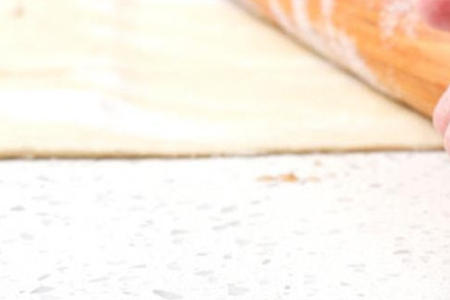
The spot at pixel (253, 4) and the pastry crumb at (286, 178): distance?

152 millimeters

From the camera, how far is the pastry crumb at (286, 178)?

913 millimeters

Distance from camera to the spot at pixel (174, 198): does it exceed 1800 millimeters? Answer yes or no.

no

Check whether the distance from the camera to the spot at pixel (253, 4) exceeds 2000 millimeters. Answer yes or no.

no

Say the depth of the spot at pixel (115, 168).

922 millimeters

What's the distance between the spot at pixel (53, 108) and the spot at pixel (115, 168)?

51 millimeters

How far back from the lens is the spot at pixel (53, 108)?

959 millimeters

